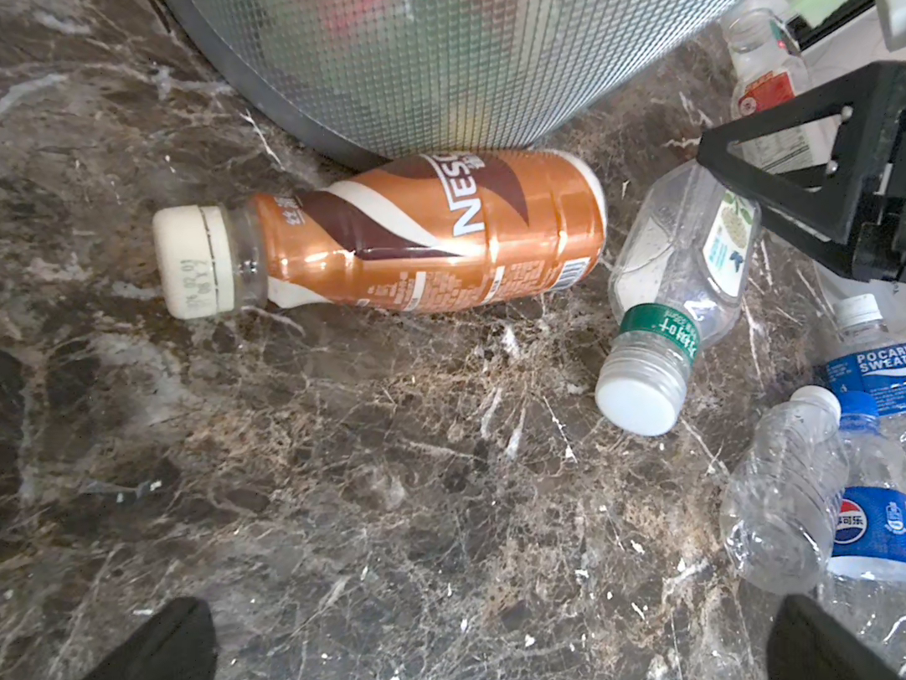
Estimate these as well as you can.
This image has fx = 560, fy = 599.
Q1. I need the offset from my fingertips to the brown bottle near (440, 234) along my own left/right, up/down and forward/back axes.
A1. 1cm left, 2cm up, 12cm forward

